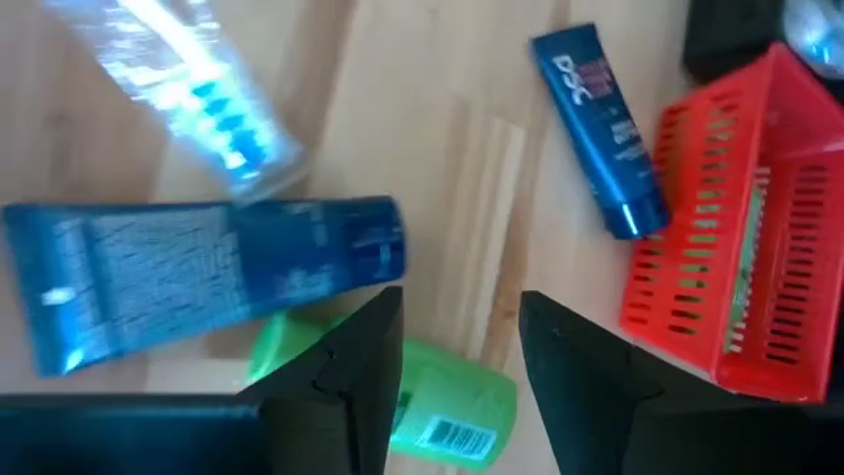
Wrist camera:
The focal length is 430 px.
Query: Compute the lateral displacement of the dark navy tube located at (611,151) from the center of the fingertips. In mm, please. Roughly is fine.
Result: It's 74 mm to the right.
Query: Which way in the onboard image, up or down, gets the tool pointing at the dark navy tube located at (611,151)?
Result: Head up to aim at the dark navy tube located at (611,151).
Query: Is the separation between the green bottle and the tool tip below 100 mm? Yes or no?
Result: Yes
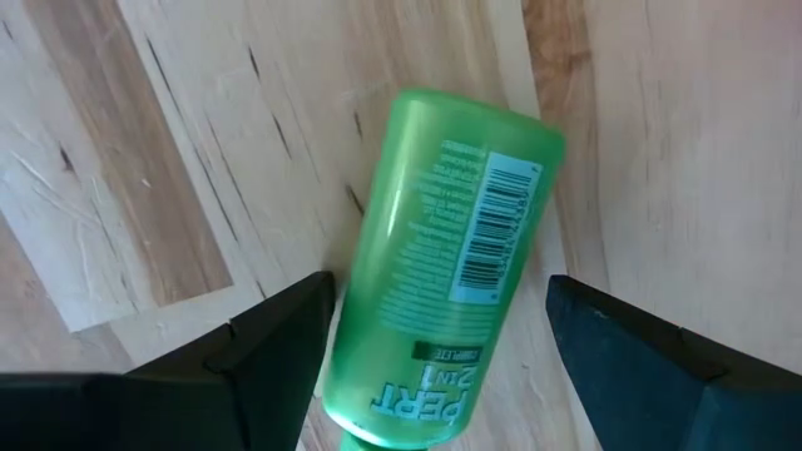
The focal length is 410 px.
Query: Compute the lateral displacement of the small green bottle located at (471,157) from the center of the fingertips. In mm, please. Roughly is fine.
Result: It's 3 mm to the right.
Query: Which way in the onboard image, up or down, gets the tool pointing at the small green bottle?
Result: Head up to aim at the small green bottle.
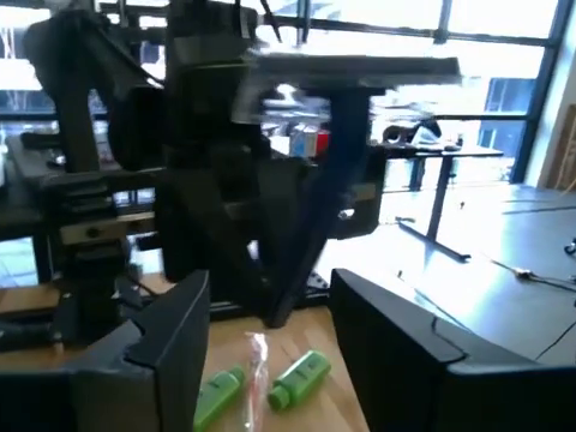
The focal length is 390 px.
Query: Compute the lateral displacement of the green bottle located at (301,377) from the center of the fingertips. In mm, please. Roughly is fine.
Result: It's 64 mm to the right.
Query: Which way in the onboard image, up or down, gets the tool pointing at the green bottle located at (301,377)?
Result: Head down to aim at the green bottle located at (301,377).
